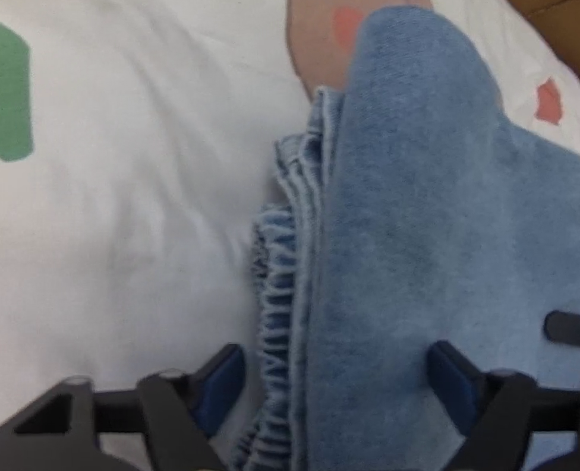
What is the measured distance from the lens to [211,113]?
6.39 inches

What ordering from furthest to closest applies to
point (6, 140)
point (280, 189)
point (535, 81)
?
1. point (535, 81)
2. point (280, 189)
3. point (6, 140)

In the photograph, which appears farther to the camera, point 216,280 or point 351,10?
point 351,10

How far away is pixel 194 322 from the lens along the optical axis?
15.0cm

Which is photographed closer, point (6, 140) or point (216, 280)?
point (6, 140)

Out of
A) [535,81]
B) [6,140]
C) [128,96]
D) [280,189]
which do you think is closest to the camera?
[6,140]

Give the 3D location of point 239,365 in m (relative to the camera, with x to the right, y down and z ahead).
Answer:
(-0.015, 0.038, 0.125)

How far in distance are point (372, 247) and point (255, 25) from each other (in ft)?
0.393

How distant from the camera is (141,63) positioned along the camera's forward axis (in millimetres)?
147

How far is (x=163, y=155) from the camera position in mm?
150

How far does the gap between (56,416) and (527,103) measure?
1.267ft

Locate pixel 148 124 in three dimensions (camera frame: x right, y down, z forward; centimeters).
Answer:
(-5.1, -3.9, 14.7)

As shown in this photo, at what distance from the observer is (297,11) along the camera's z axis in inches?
7.50

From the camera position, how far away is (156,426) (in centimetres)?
7.5

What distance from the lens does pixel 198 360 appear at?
148 mm

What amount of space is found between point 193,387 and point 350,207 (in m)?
0.062

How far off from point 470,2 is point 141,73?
0.914 ft

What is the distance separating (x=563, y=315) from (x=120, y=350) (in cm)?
21.2

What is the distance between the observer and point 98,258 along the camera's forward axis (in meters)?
0.134

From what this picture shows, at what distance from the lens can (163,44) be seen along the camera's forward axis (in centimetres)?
15.2

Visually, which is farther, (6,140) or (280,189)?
(280,189)

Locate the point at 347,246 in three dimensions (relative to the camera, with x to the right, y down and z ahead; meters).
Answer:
(0.015, 0.003, 0.115)

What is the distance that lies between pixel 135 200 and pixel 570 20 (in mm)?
469
